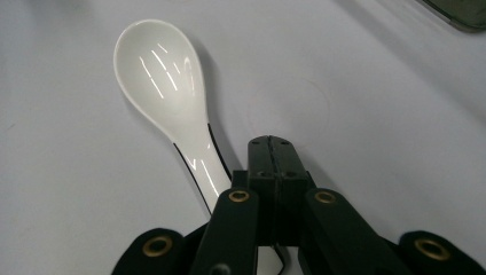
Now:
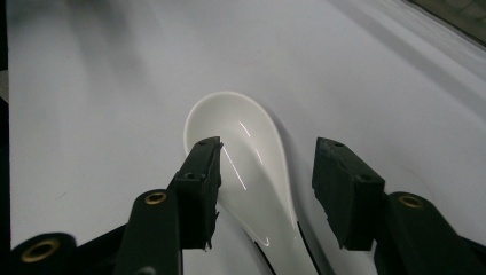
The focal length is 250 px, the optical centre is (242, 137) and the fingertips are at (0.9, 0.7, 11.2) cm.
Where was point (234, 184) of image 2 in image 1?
[152, 93]
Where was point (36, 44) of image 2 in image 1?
out of view
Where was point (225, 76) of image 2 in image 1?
[161, 13]
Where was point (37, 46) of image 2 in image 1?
out of view
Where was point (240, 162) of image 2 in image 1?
[158, 76]
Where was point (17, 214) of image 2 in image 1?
out of view
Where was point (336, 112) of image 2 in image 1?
[257, 40]
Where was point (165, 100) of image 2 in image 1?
[106, 37]
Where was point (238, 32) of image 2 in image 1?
out of view
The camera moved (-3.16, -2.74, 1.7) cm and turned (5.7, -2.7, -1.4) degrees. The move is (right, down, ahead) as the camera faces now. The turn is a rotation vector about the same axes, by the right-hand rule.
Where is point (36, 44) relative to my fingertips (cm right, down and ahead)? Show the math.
Same point in image 1: out of view, so can't triangulate
Depth ≈ 21.5 cm
Right of the camera ≈ -17.9 cm
Down from the camera ≈ -8.1 cm
Offset = (right, down, depth) − fingertips = (-17.9, -8.1, 21.5) − (0.9, 0.7, 11.2) = (-18.8, -8.8, 10.3) cm
If I closed now, would that point be between the fingertips? no
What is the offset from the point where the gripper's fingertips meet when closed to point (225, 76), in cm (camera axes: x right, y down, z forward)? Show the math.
Same point in image 1: (161, 13)
Lens distortion: small
With the camera's turn undone = (161, 13) rotated by (-5.7, 2.7, 1.4) degrees = (180, 42)
Parallax in x = 180 − 225 = -45 px
Pixels from centre = 180 − 242 = -62 px
Depth = (focal length × move right − pixels from centre × move ahead) ÷ parallax = (250 × (-3.16) − (-62) × 1.7) ÷ (-45) = (-790 − (-105.4)) ÷ (-45) = -684.6 ÷ (-45) = 15.2 cm
Right of the camera = (x − centre x) × depth ÷ focal length = (225 − 242) × 15.2 ÷ 250 = -1.0 cm
Down from the camera = (y − centre y) × depth ÷ focal length = (76 − 137) × 15.2 ÷ 250 = -3.7 cm
Offset = (right, down, depth) − fingertips = (-1.0, -3.7, 15.2) − (0.9, 0.7, 11.2) = (-1.9, -4.4, 4.0) cm
If I closed now, would that point be between the fingertips? no
